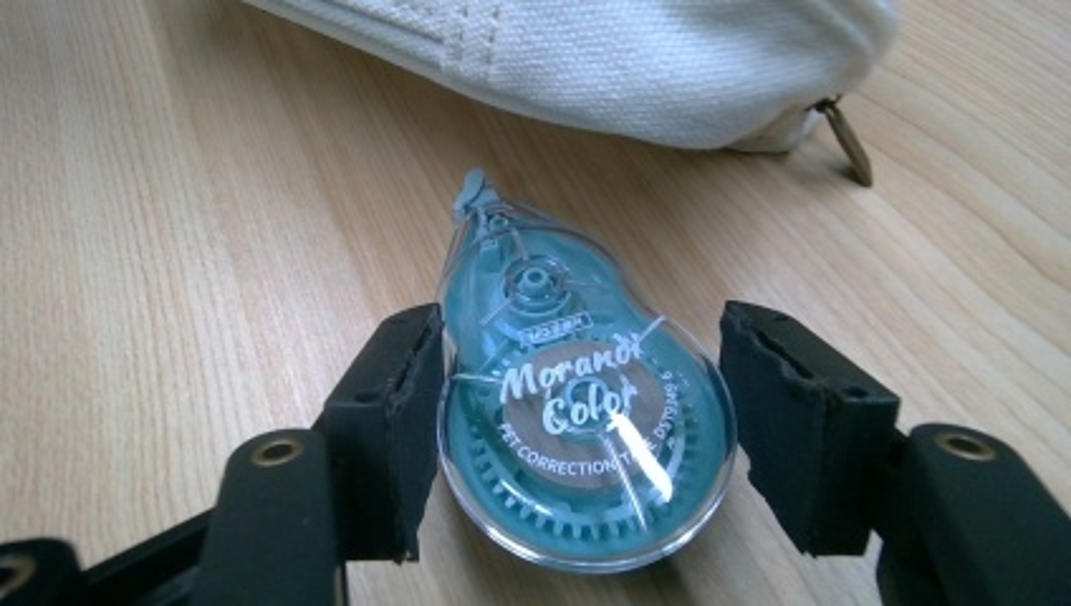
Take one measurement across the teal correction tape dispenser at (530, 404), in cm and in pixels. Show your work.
True size ≈ 4.2 cm
Edge pixels: (450, 485), (636, 299)
Size in pixels = √((636 − 450)² + (485 − 299)²) = 263 px
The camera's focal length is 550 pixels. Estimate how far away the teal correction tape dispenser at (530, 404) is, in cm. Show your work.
Depth = focal length × true size ÷ size in pixels = 550 × 4.2 ÷ 263 = 8.8 cm
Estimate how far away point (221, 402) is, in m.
0.120
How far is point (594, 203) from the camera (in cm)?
14.4
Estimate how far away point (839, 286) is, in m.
0.130
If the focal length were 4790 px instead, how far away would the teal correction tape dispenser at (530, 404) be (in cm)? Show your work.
Depth = focal length × true size ÷ size in pixels = 4790 × 4.2 ÷ 263 = 76.5 cm
